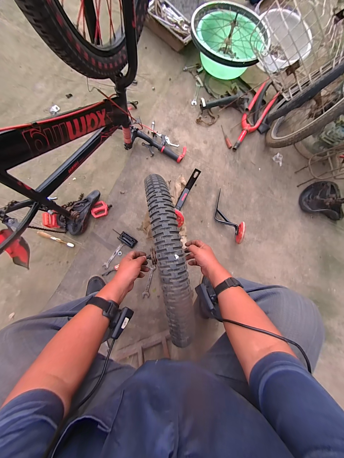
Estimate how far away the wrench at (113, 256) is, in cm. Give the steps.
Opposite edges: (123, 245), (104, 267)
Physical span across the view ≈ 14.3 cm
Span in pixels = √((123 − 104)² + (267 − 245)²) = 29 px
Focal length ≈ 160 px
Distance from the camera = focal length × physical span ÷ span in pixels = 160 × 14.3 ÷ 29 = 78.9 cm
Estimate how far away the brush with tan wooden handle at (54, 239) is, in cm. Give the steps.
Opposite edges: (37, 232), (74, 246)
Physical span across the view ≈ 18.5 cm
Span in pixels = √((74 − 37)² + (246 − 232)²) = 40 px
Distance from the camera = focal length × physical span ÷ span in pixels = 160 × 18.5 ÷ 40 = 74.0 cm
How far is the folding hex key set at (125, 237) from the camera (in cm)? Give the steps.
Opposite edges: (112, 229), (135, 245)
Physical span across the view ≈ 13.2 cm
Span in pixels = √((135 − 112)² + (245 − 229)²) = 28 px
Distance from the camera = focal length × physical span ÷ span in pixels = 160 × 13.2 ÷ 28 = 75.4 cm
